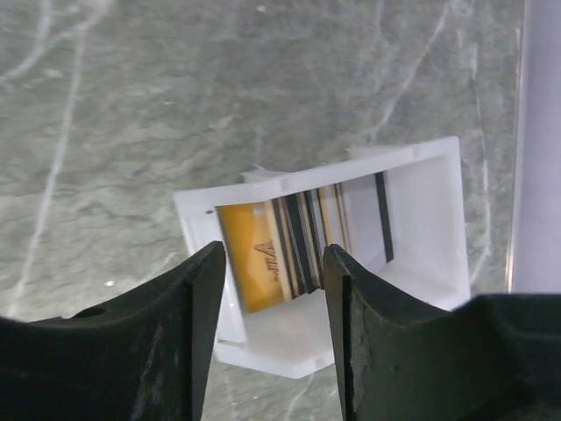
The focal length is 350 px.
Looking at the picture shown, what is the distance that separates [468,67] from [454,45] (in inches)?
1.00

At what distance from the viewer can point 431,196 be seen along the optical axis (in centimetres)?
24.7

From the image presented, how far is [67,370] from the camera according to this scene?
0.048 meters

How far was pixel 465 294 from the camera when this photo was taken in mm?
245

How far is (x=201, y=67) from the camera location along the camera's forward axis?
234 mm

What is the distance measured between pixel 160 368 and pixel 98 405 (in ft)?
0.060

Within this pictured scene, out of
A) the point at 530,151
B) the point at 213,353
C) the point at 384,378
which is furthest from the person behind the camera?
the point at 530,151

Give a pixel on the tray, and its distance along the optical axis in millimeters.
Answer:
[429,219], 256 millimeters

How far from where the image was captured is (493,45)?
32.5 cm

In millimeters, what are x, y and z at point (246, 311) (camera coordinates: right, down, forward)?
(-30, 78, 258)

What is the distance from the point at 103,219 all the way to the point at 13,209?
50 mm

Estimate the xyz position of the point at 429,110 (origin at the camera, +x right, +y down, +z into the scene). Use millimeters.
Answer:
(128, -88, 308)

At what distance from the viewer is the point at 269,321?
9.71 inches

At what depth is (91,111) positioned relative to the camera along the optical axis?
0.704ft

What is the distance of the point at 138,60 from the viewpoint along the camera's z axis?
22.0 cm

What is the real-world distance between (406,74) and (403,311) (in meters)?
0.271

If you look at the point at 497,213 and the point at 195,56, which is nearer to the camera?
the point at 195,56

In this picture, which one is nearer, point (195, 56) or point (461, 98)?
point (195, 56)
